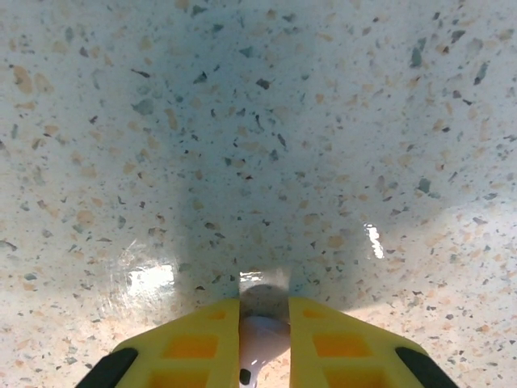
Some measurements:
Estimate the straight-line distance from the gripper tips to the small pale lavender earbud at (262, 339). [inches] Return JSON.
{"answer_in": 0.3}
